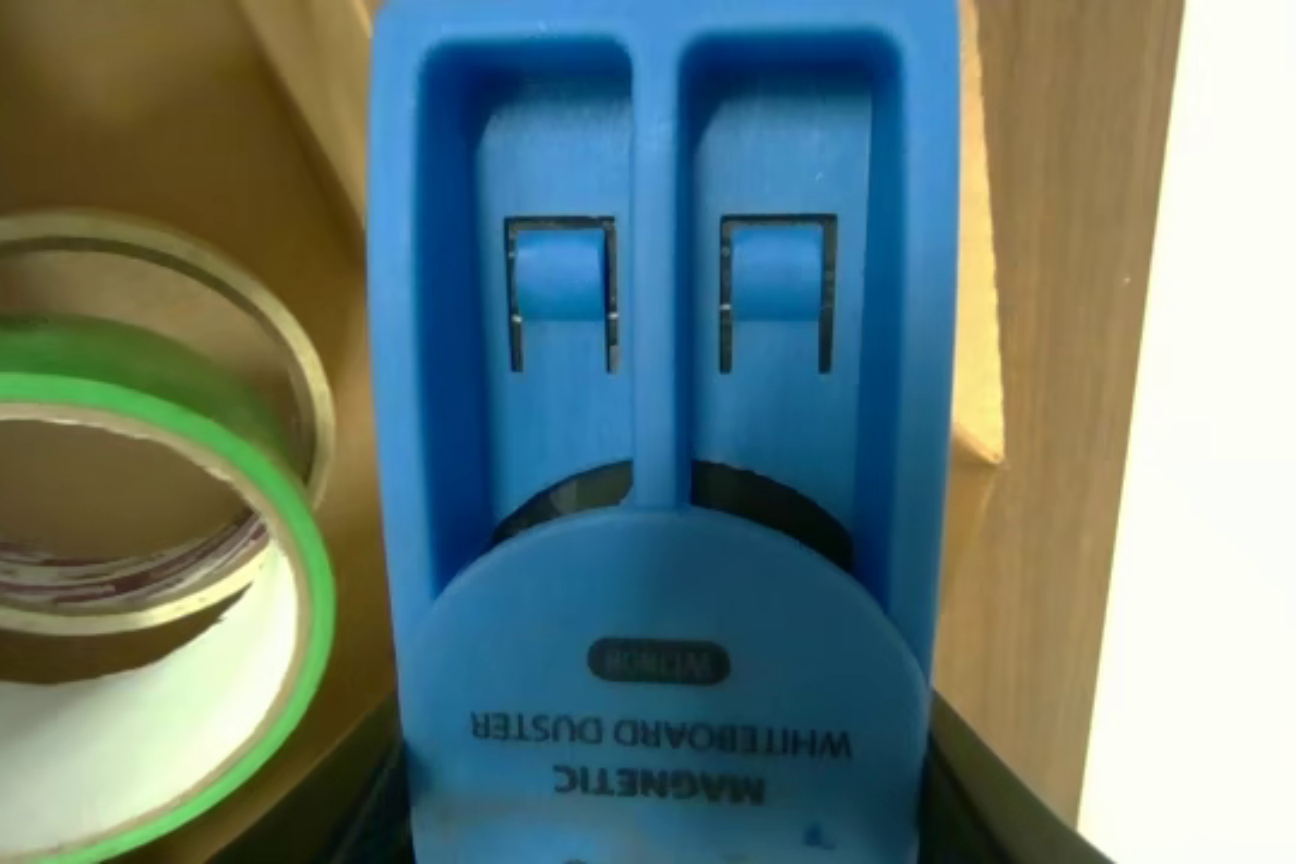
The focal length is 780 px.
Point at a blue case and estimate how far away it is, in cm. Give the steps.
Position in the image: (663, 169)
Endpoints: (380, 432), (949, 432)
Size in pixels = 949 − 380 = 569 px
Real size ≈ 5.1 cm
Distance = focal length × real size / size in pixels = 780 × 5.1 / 569 = 7.0 cm
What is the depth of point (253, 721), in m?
0.175
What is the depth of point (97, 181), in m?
0.167
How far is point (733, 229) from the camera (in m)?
0.072
